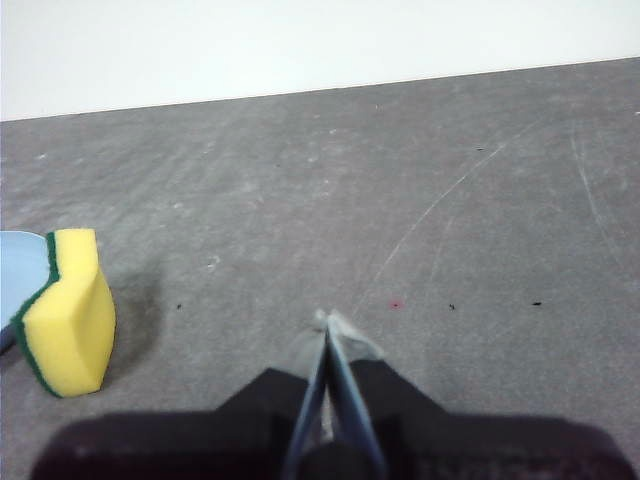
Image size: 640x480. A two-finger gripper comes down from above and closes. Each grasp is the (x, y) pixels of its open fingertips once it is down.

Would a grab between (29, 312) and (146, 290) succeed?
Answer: Yes

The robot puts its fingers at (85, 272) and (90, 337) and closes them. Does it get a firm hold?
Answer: No

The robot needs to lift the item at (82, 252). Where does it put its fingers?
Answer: [[8, 367], [128, 294]]

